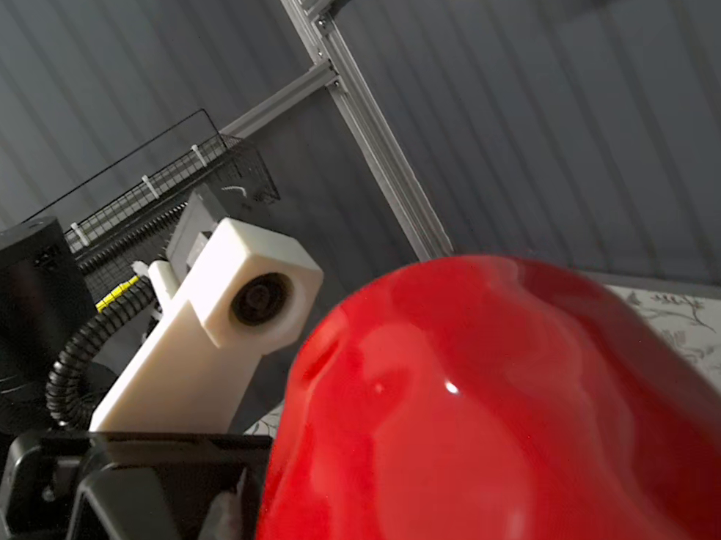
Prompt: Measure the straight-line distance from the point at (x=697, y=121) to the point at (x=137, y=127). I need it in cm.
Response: approx. 67.4 cm

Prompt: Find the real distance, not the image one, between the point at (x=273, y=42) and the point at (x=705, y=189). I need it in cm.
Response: approx. 59.9 cm

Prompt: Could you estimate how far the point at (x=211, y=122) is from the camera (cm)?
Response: approx. 74.3 cm

